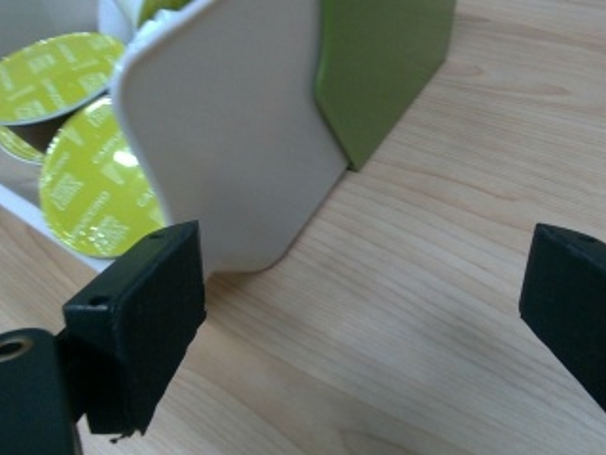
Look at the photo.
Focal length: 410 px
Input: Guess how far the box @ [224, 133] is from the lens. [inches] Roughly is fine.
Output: 5 inches
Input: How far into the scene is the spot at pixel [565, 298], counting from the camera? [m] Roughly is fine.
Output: 0.07 metres
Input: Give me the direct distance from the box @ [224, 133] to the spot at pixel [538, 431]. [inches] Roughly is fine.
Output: 5 inches
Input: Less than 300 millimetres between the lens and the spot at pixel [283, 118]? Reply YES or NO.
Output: YES
